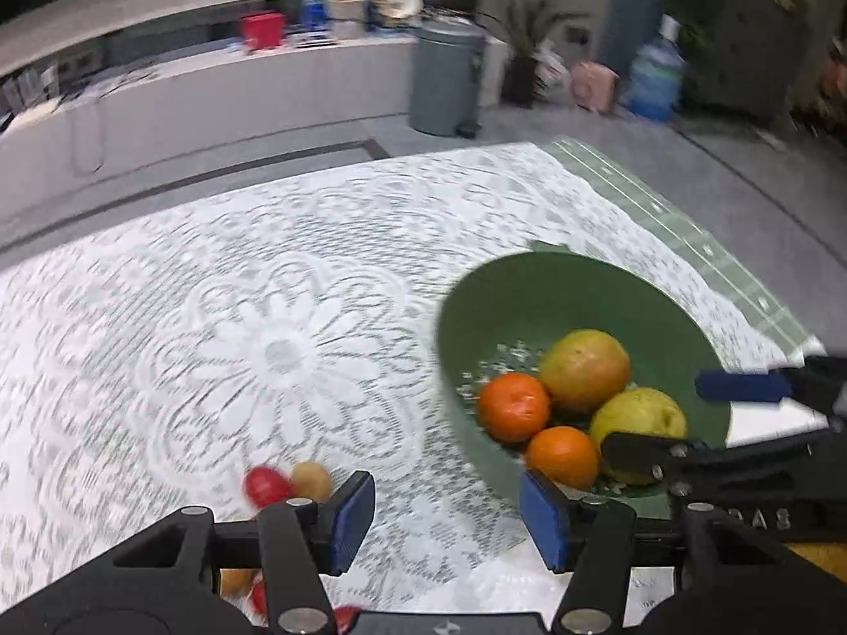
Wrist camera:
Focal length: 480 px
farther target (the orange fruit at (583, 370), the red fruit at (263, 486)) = The orange fruit
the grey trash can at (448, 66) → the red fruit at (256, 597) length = 162 cm
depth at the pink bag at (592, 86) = 192 cm
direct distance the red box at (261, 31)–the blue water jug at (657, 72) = 185 cm
